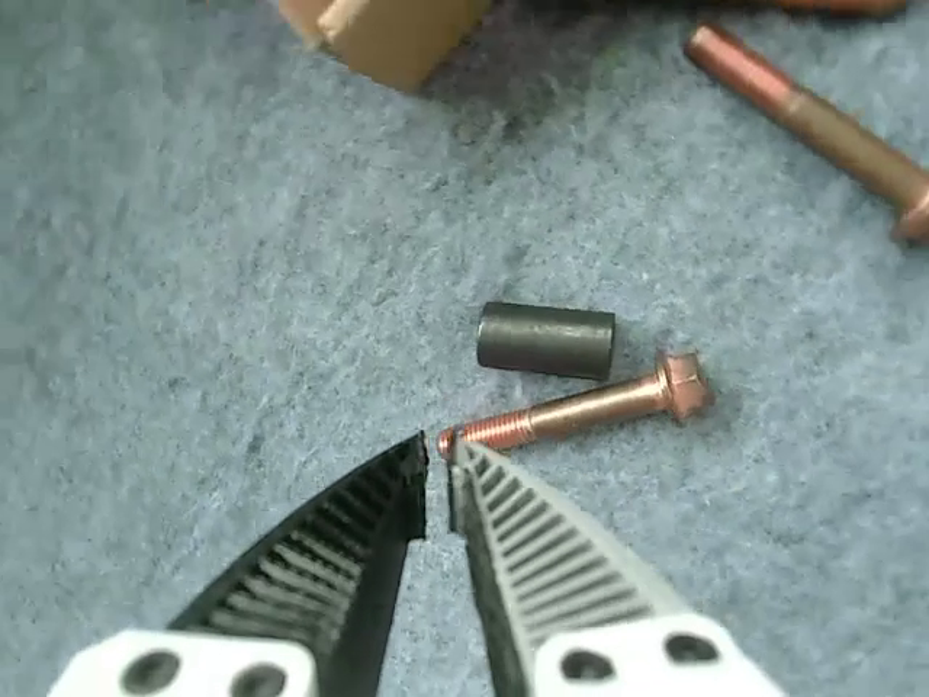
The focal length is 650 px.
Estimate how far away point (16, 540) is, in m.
0.246
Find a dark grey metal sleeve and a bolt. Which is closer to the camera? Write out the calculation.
Dark grey metal sleeve: at (520, 337), depth ~ 16.6 cm
Bolt: at (831, 131), depth ~ 14.6 cm
Compare the depths: 14.6 < 16.6
Answer: bolt
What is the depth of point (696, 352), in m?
0.170
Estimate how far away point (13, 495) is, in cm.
24.2
